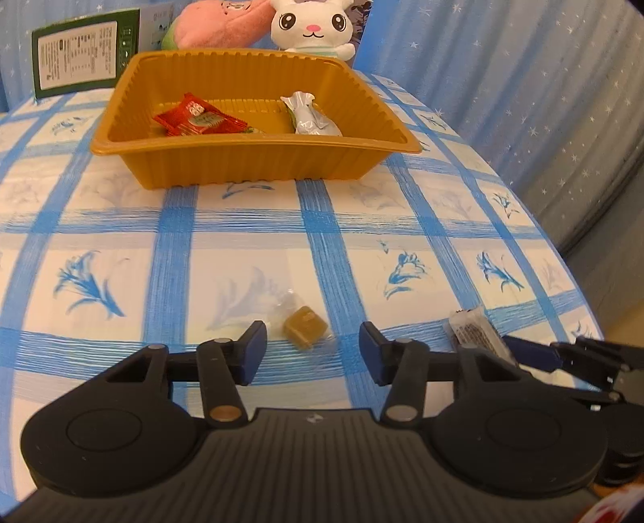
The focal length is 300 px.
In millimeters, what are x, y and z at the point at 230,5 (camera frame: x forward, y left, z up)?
(371, 144, 434)

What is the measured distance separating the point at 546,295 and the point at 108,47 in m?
0.65

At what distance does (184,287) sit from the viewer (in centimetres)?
17.6

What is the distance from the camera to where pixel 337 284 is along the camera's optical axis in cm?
20.7

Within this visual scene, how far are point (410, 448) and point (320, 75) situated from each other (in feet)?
1.31

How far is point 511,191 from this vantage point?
0.40m

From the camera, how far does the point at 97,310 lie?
0.15 meters

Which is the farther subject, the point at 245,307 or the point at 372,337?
the point at 245,307

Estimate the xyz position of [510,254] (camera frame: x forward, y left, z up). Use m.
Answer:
(0.287, -0.222, 0.001)

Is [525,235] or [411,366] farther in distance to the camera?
[525,235]

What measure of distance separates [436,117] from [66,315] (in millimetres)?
623

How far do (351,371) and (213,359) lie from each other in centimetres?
10.5

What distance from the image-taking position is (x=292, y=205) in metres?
0.25

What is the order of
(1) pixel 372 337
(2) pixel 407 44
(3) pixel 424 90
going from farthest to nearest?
(3) pixel 424 90
(2) pixel 407 44
(1) pixel 372 337

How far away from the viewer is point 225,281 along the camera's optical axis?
0.612 feet

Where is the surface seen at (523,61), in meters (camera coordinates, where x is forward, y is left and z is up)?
(0.519, -0.552, 0.510)

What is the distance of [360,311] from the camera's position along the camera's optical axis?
197 millimetres

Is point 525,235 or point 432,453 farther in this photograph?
point 525,235

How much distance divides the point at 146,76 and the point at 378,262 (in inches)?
12.49

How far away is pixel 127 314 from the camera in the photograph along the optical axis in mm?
153

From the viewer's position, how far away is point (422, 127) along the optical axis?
17.55 inches

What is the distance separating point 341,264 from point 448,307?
0.09 meters

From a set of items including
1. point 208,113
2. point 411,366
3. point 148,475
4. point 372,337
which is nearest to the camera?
point 148,475
